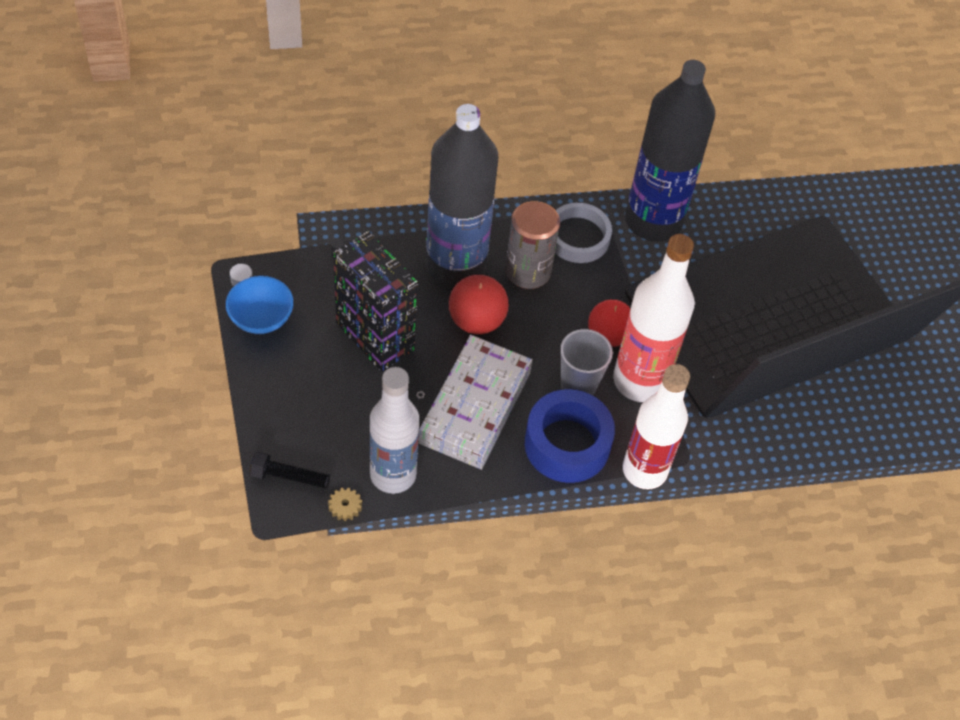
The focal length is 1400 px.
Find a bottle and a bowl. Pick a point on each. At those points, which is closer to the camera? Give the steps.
Bottle: at (656, 324), depth ≈ 174.9 cm
Bowl: at (259, 304), depth ≈ 194.4 cm
Comparison: 174.9 < 194.4
Closer: bottle
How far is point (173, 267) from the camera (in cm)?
285.2
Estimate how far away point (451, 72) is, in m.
3.199
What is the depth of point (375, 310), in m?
1.796
